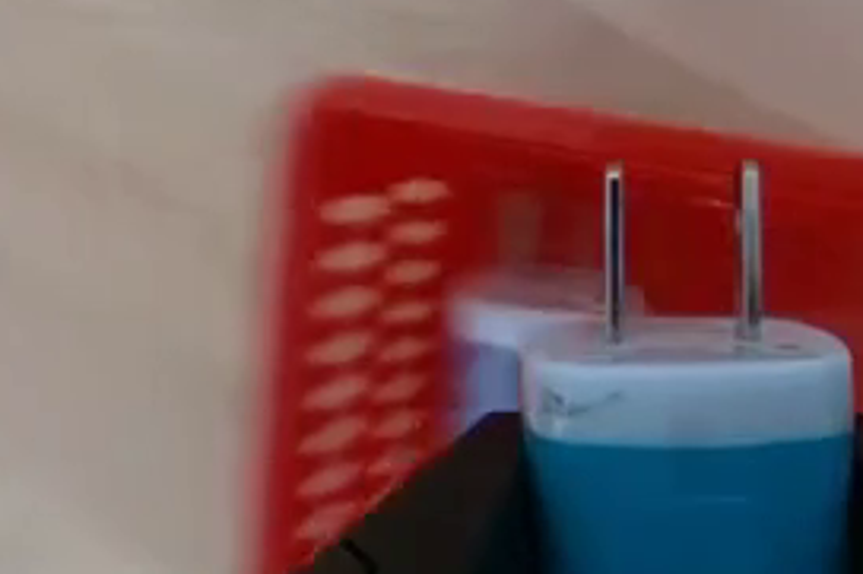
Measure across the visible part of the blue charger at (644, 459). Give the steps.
Actual size ≈ 2.7 cm
Edges: (531, 459), (848, 459)
Size in the image = 848 − 531 = 317 px
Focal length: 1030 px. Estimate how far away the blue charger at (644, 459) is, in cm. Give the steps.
Distance from the camera = focal length × actual size / size in the image = 1030 × 2.7 / 317 = 8.8 cm
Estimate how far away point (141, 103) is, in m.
0.192
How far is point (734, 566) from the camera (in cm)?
8.6
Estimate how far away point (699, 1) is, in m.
0.180
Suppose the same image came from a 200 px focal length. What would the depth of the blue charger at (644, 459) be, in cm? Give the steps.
Distance from the camera = focal length × actual size / size in the image = 200 × 2.7 / 317 = 1.7 cm
